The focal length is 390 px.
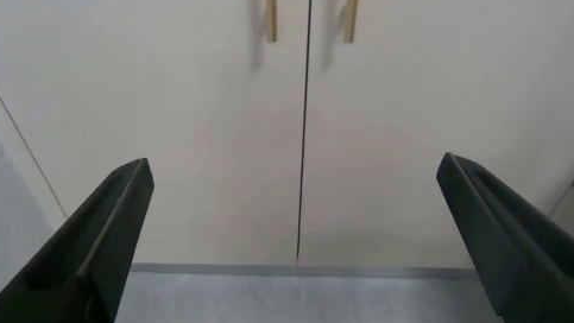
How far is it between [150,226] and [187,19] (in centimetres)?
38.6

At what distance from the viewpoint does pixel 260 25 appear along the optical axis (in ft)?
1.476

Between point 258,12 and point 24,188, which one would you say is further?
point 24,188

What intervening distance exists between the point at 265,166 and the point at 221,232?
0.179m

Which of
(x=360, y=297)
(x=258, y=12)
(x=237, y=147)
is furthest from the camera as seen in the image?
(x=360, y=297)

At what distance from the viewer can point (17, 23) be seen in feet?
1.446

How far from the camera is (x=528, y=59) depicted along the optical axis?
1.582 feet

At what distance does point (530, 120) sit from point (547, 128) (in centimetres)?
3.3

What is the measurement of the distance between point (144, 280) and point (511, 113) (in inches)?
30.90

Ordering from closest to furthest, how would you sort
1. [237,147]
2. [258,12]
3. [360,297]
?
[258,12]
[237,147]
[360,297]

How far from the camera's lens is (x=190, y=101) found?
514 mm

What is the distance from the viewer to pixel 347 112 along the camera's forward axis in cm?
52.9

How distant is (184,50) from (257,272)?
1.881ft

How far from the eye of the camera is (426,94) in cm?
51.3

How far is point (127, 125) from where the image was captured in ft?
1.758

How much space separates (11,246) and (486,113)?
28.37 inches

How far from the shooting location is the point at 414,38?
0.463 m

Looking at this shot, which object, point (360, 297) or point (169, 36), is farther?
point (360, 297)

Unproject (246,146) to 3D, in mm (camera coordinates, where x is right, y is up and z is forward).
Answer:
(-59, 21, 566)

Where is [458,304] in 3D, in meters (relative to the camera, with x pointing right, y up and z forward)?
(0.371, -0.311, 0.838)

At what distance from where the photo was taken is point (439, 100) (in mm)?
518

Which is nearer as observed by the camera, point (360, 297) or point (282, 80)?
point (282, 80)

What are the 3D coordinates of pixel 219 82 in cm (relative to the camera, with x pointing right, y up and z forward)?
(-8.7, 10.0, 49.6)
